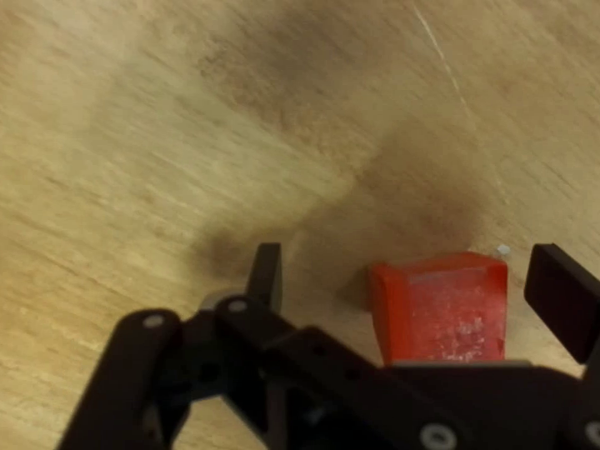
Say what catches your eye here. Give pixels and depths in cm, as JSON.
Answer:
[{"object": "red block", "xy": [444, 306], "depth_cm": 14.8}]

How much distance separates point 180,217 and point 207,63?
54mm

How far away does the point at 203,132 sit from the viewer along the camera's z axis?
0.514 feet

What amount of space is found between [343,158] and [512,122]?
0.061m

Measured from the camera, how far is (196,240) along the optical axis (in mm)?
169

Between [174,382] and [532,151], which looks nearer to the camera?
[174,382]

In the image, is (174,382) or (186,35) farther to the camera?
(186,35)

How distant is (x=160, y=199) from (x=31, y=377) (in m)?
0.092

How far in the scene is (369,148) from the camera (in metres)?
0.159

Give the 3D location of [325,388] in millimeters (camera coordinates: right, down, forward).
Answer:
(5, 29, 81)

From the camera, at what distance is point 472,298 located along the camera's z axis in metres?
0.148

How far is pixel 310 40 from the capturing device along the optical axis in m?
0.149

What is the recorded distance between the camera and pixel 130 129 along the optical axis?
0.513 feet

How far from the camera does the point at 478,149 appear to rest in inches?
6.30

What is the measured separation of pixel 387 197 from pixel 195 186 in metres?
0.068

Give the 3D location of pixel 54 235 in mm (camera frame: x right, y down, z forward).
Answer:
(-87, 4, 168)

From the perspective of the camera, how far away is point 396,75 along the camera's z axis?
0.152 metres
